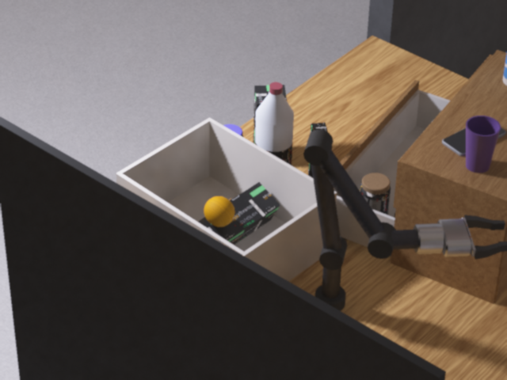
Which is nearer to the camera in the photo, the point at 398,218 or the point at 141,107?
the point at 398,218

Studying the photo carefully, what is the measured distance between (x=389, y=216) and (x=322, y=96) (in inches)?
25.33

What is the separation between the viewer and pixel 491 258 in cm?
333.2

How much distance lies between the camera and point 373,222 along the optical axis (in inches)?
122.53

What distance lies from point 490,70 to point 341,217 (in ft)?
1.636

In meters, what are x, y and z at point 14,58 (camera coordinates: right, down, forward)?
(-0.821, -0.454, 5.279)

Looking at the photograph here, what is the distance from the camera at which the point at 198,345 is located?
3.046 meters

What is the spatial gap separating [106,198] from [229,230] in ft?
1.716

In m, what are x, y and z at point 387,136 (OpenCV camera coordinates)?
(0.327, -0.130, 3.735)

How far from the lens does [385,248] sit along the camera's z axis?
10.191ft

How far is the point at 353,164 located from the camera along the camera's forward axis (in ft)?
11.804

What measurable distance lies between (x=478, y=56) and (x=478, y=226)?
2000 millimetres

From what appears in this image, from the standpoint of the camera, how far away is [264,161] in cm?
355.2

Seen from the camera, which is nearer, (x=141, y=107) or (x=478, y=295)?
(x=478, y=295)

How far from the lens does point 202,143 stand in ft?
11.974

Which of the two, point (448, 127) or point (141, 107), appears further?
point (141, 107)

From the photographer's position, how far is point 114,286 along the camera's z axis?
314.6 cm

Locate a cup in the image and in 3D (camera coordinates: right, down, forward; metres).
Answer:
(481, 142), at (0.479, -0.099, 3.231)
